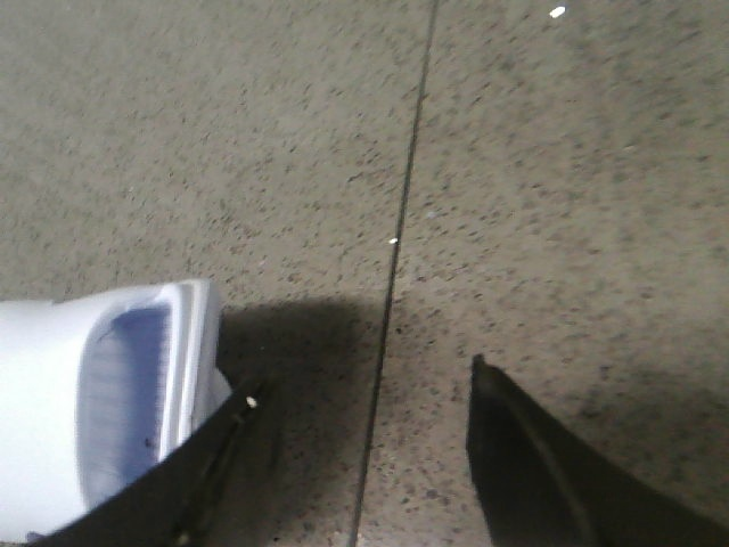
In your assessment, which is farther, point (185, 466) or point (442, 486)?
point (442, 486)

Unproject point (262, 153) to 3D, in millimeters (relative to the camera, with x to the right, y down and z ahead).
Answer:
(-58, -63, 333)

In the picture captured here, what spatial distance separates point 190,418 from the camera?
0.560ft

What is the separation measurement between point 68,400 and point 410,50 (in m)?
0.238

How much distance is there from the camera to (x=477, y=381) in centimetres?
10.7

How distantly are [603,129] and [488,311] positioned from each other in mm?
90

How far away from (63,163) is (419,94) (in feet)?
0.994

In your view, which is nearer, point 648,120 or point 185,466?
point 185,466

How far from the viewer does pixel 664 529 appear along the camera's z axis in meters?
0.062

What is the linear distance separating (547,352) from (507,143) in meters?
0.098

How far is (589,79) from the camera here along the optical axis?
247mm

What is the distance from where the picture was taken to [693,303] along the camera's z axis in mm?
194

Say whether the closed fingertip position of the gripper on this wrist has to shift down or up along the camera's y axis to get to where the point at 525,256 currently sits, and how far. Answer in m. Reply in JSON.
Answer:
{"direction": "up", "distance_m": 0.033}

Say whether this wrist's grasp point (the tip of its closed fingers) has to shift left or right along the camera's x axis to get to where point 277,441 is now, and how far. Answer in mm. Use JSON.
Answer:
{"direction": "left", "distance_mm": 20}

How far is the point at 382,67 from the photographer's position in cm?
31.3

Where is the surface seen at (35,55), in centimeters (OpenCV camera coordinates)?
(-31.7, -20.0, 55.2)

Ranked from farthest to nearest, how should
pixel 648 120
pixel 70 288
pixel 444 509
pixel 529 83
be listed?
pixel 70 288, pixel 529 83, pixel 648 120, pixel 444 509

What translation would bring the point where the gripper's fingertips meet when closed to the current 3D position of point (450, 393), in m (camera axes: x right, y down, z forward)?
(0.032, 0.021, 0.104)

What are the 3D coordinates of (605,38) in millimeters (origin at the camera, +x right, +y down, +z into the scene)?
(109, -99, 251)

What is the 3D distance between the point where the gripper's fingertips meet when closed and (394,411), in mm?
117

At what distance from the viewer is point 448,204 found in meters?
0.256

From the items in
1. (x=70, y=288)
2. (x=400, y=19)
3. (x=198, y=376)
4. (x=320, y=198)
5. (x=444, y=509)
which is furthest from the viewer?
(x=70, y=288)

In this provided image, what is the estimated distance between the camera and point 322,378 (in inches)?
9.87

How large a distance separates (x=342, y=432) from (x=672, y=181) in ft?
0.535

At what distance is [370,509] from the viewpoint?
0.714 feet

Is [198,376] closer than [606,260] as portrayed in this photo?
Yes
